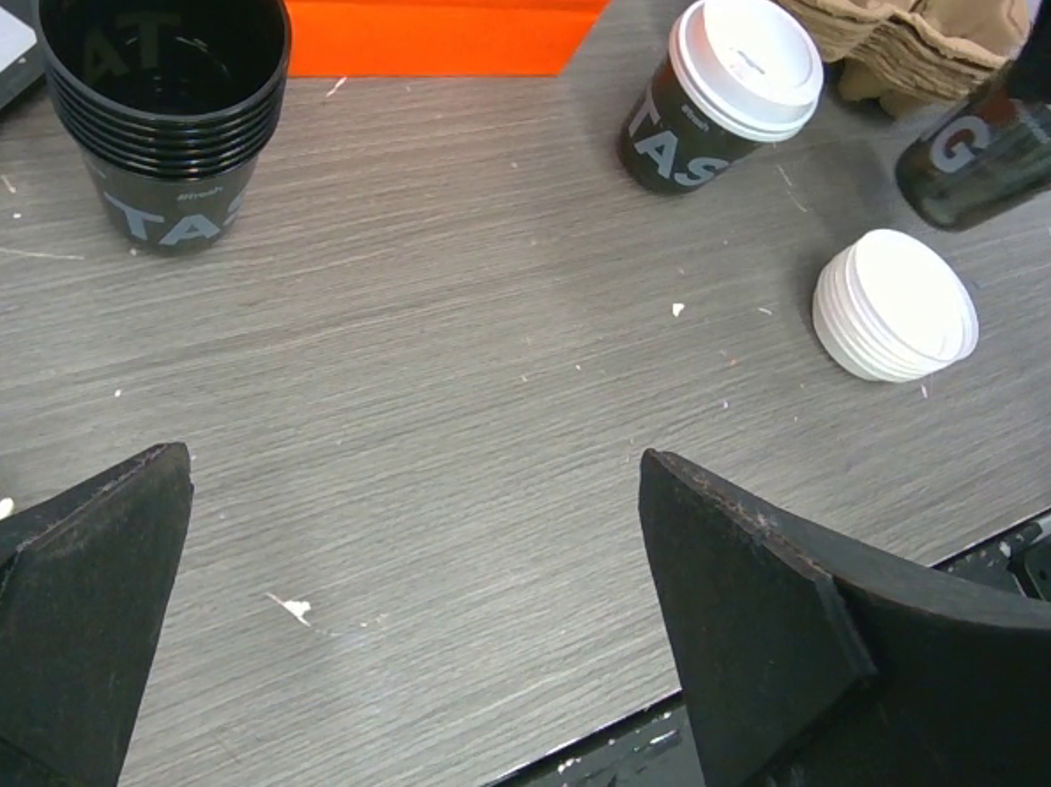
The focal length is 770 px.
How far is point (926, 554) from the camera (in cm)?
45.3
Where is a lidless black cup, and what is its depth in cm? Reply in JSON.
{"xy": [163, 20], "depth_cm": 31.9}
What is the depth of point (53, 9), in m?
0.273
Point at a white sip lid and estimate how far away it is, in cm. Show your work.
Pixel: (746, 59)
Opposite edges: (690, 7), (804, 120)
Size in pixels = √((804 − 690)² + (120 − 7)²) = 161 px
Physical size ≈ 8.5 cm
Distance = focal length × physical size ÷ size in pixels = 770 × 8.5 ÷ 161 = 40.7 cm
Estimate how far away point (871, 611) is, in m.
0.073
